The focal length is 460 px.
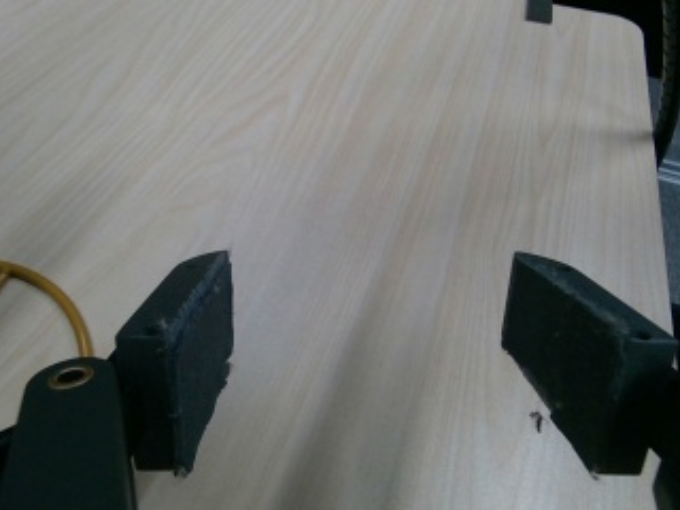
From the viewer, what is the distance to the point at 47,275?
0.218 m

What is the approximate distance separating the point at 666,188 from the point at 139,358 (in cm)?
142.7

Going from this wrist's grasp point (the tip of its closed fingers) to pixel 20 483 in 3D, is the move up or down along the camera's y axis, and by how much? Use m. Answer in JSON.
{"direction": "down", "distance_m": 0.017}

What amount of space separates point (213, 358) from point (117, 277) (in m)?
0.155

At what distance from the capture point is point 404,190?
0.862ft

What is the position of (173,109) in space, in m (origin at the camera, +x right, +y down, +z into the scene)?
(-0.108, -0.095, 0.297)

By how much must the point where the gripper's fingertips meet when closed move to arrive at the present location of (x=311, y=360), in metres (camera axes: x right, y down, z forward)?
(-0.019, 0.038, 0.086)

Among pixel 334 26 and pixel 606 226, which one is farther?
pixel 334 26

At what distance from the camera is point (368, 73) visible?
0.330 meters

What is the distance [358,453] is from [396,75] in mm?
258

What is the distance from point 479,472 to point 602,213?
0.164 meters

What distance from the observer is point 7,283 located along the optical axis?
214mm

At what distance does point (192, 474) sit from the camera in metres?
0.170

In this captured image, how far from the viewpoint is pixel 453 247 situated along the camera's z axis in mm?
240

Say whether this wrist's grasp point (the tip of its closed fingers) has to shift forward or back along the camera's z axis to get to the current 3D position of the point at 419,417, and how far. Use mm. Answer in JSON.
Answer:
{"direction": "forward", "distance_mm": 73}

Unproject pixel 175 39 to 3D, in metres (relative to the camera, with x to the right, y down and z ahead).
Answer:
(-0.126, -0.165, 0.349)

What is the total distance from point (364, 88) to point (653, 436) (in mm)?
287

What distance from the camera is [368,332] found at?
20.9cm

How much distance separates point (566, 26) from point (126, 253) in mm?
381

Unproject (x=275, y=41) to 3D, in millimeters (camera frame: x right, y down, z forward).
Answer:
(-50, -163, 351)

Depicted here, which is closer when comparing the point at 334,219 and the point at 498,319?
the point at 498,319

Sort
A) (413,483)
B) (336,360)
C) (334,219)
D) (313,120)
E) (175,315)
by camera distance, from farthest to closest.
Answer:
(313,120), (334,219), (336,360), (413,483), (175,315)

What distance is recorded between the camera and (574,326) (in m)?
0.081

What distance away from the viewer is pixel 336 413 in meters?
0.186

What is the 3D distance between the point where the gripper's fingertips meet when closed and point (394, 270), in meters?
0.117

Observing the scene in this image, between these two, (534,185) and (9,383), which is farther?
(534,185)

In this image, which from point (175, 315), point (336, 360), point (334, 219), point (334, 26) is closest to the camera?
point (175, 315)
